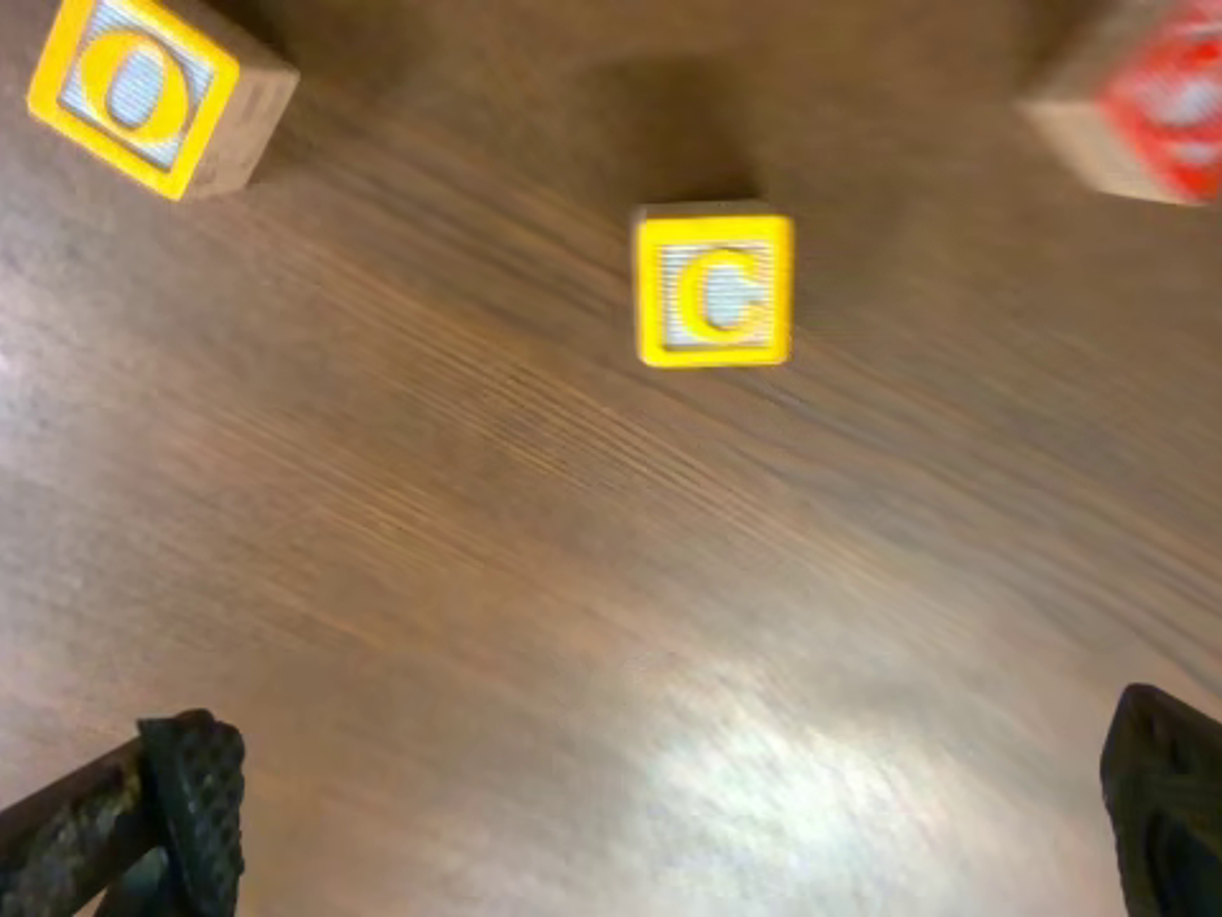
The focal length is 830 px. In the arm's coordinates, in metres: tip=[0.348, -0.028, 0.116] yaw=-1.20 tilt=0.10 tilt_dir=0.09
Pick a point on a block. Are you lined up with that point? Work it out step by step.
Block: pixel (156, 87)
Spot straight below the gripper: (632, 424)
Gap right in the image ≈ -0.088 m
Gap up in the image ≈ 0.075 m
Image right, in the arm's axes = (cos(yaw), sin(yaw)) = (cos(-1.20), sin(-1.20)) = (0.362, -0.932)
Image up, in the arm's axes = (-sin(yaw), cos(yaw)) = (0.932, 0.362)
Move = gap right * image right + gap up * image up = -0.088 * (0.362, -0.932) + 0.075 * (0.932, 0.362) = (0.038, 0.109) m
Goal = tip + move = (0.348, -0.028) + (0.038, 0.109) = (0.386, 0.081) m
Distance to move = sqrt(0.038^2 + 0.109^2) = 0.115 m
Lined up (within 0.02 m)? 0.115 >= 0.02, so no
